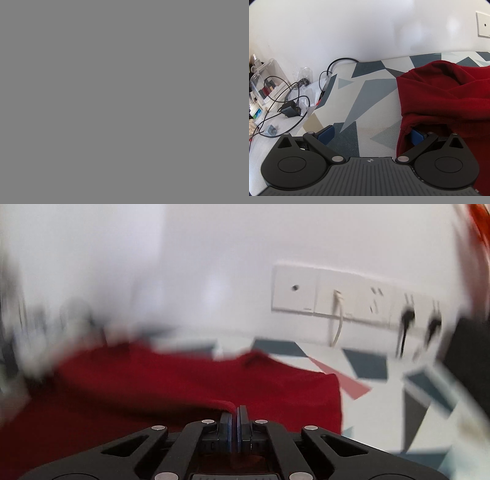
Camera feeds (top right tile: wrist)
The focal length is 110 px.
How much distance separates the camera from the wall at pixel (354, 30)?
31.4 centimetres
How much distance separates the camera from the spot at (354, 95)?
27.3 centimetres
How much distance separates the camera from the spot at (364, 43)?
34.4 centimetres
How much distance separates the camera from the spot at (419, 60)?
29.2 centimetres
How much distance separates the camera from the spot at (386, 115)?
19.3 centimetres
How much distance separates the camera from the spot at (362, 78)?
32.0 centimetres
